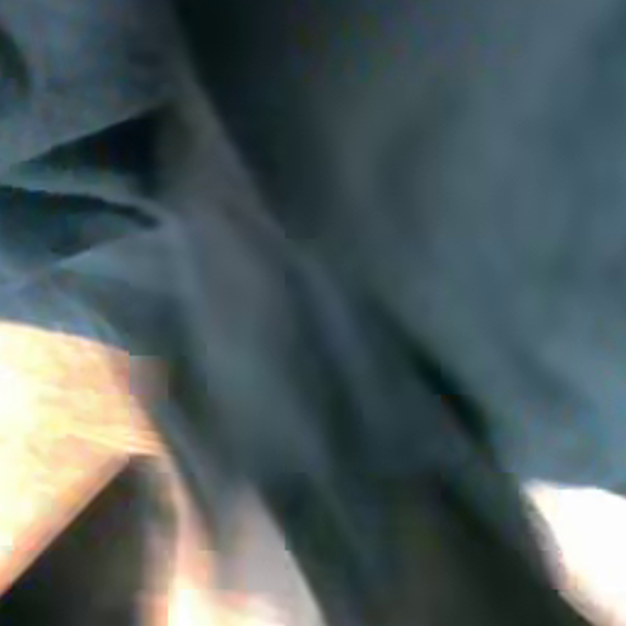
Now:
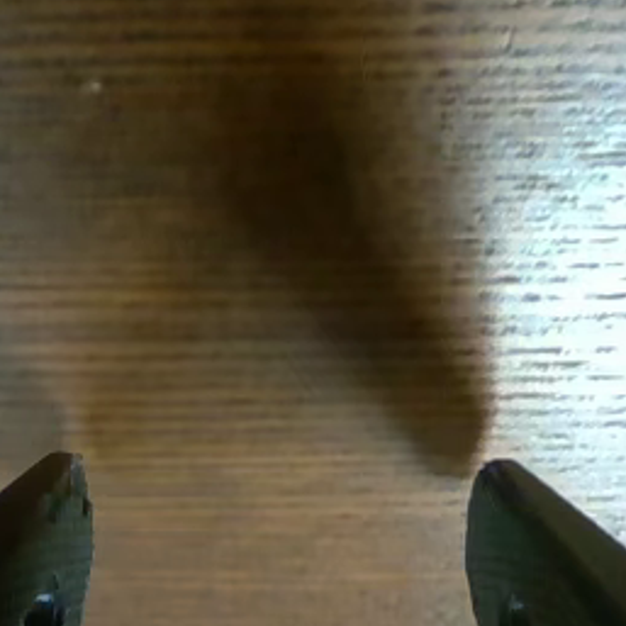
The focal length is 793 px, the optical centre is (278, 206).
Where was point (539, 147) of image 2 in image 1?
out of view
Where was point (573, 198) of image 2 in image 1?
out of view
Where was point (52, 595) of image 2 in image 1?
on the gripper
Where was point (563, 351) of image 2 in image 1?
out of view
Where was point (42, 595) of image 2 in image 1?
on the gripper
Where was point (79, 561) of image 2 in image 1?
on the gripper
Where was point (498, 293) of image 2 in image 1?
out of view
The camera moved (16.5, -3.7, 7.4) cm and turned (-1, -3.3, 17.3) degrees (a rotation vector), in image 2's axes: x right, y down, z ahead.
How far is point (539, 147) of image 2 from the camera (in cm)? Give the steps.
Match in image 1: out of view, so can't triangulate
Estimated depth ≈ 7.8 cm
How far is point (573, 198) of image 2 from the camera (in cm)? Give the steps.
Match in image 1: out of view, so can't triangulate
Estimated depth ≈ 8.1 cm
